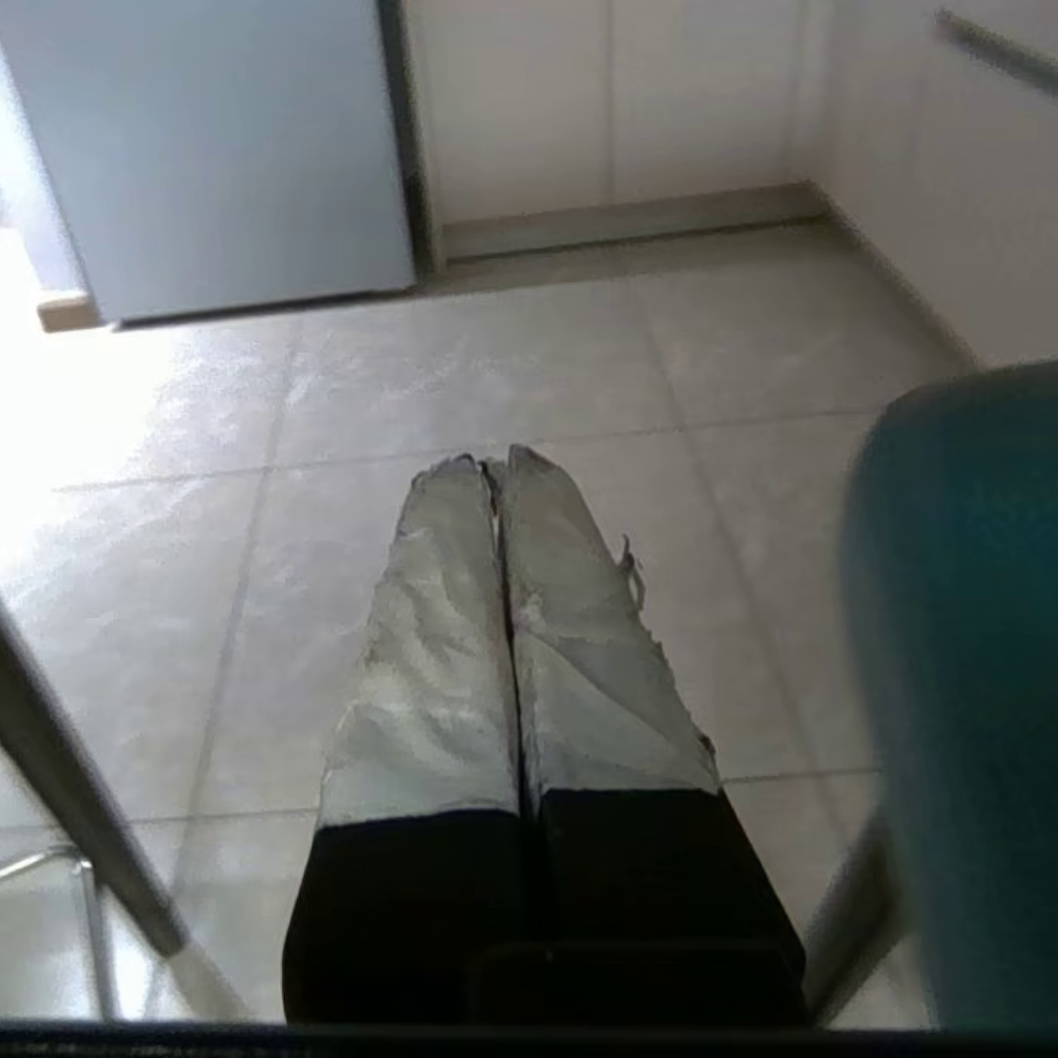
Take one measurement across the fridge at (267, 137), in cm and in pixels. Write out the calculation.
Actual span ~ 66.2 cm
Opposite edges: (45, 166), (411, 120)
Span in the image = sqrt((411 - 45)**2 + (166 - 120)**2) = 369 px
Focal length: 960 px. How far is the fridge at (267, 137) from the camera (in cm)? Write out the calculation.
Distance = focal length * actual span / span in the image = 960 * 66.2 / 369 = 172.2 cm
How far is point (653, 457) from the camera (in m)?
1.353
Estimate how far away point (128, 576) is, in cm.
127.7
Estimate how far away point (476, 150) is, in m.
1.715
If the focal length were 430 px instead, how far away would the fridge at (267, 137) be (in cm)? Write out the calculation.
Distance = focal length * actual span / span in the image = 430 * 66.2 / 369 = 77.1 cm
